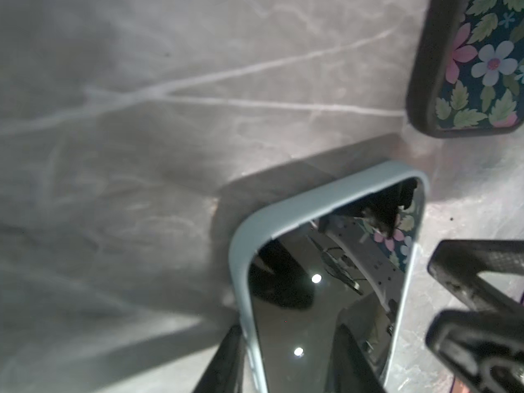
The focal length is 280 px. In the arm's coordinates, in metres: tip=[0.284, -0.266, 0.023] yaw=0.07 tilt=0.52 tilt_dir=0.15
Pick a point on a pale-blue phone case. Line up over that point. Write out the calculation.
Pale-blue phone case: at (323, 189)
Spot straight below the gripper: (287, 341)
Gap right in the picture ≈ 0.017 m
Gap up in the picture ≈ 0.048 m
Picture right, in the arm's axes = (cos(yaw), sin(yaw)) = (cos(0.07), sin(0.07)) = (0.998, 0.070)
Picture up, in the arm's axes = (-sin(yaw), cos(yaw)) = (-0.070, 0.998)
Move = gap right × picture right + gap up × picture up = 0.017 × (0.998, 0.070) + 0.048 × (-0.070, 0.998) = (0.014, 0.049) m
New position = tip + move = (0.284, -0.266) + (0.014, 0.049) = (0.298, -0.217) m
Distance to move = √(0.014² + 0.049²) = 0.051 m
Lined up to begin with (within 0.02 m)? 0.051 ≥ 0.02, so no
